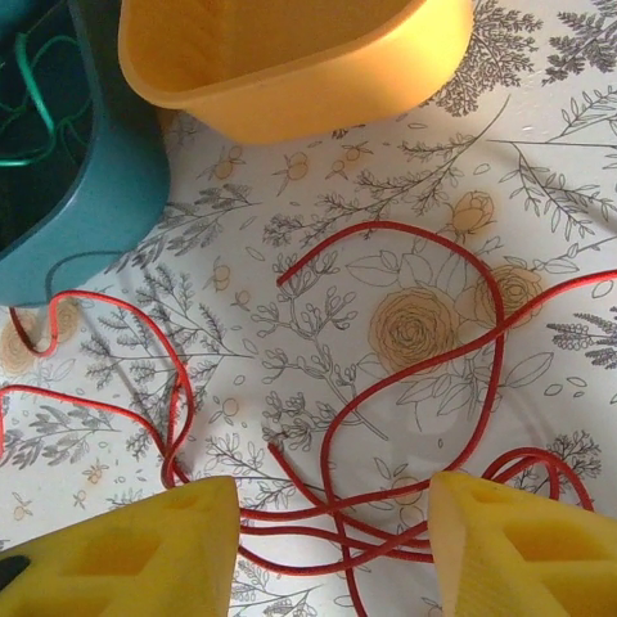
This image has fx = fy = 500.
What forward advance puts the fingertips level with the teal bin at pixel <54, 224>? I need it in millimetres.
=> about 157 mm
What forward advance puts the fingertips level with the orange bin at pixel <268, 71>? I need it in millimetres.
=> about 143 mm
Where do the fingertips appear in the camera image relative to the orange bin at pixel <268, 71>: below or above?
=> below
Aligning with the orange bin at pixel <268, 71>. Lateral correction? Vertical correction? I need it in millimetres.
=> 23 mm left / 73 mm up
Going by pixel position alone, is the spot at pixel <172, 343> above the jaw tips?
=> yes
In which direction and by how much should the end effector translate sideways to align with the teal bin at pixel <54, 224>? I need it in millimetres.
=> 126 mm left
